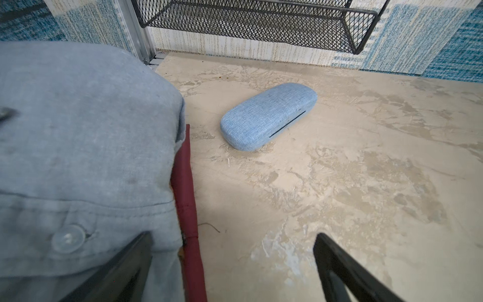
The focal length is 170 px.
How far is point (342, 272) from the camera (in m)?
0.071
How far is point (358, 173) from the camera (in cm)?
20.6
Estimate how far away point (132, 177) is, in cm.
9.4
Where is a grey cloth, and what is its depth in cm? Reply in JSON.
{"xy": [93, 135], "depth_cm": 9.6}
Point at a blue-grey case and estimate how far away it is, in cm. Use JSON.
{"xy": [253, 123], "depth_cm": 20.4}
